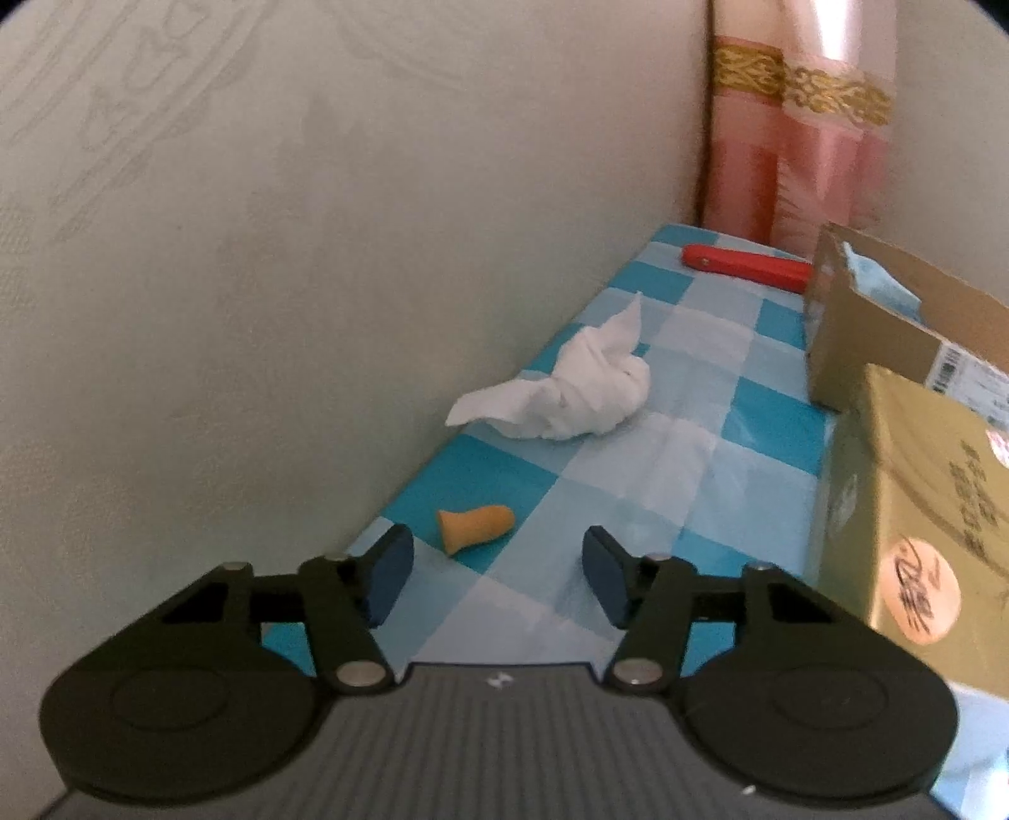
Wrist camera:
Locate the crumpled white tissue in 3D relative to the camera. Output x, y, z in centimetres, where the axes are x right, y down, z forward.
(2.9, -1.6, 19.7)
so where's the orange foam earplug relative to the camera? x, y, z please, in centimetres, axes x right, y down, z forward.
(-0.8, 3.8, 16.8)
